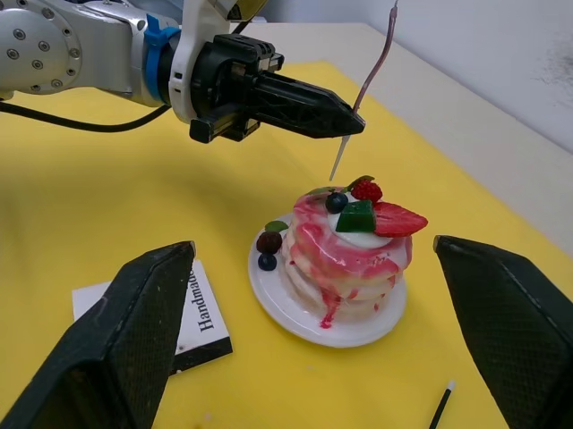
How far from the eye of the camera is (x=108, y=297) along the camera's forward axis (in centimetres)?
6.8

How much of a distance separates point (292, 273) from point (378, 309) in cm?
6.6

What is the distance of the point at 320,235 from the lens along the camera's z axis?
0.21 m

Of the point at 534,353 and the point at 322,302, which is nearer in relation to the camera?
the point at 534,353

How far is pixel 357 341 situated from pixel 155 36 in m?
0.24

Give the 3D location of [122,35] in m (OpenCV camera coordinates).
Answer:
(-0.103, -0.113, 0.221)

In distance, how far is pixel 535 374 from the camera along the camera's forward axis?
6.5 centimetres

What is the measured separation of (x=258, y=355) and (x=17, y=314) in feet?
0.49

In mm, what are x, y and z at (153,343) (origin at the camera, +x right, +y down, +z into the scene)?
(-27, 27, 73)

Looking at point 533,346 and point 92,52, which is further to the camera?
point 92,52

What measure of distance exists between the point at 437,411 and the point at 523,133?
1.857 ft

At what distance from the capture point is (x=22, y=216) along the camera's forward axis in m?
0.26

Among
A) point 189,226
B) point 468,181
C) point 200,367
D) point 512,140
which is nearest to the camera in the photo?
point 200,367

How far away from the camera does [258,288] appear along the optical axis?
245 mm

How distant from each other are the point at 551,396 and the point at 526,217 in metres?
0.46

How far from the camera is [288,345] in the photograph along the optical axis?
23.6 cm

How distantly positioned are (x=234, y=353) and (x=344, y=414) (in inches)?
3.03

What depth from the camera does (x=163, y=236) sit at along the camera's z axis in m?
0.28

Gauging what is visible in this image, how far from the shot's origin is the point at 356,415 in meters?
0.21

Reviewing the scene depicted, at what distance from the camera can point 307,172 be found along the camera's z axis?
374 millimetres

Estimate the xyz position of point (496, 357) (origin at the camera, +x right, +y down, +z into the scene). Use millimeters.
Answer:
(46, 31, 76)

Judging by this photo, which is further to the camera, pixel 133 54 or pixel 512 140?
pixel 512 140

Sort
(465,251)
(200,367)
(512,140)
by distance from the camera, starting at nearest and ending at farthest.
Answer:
(465,251), (200,367), (512,140)
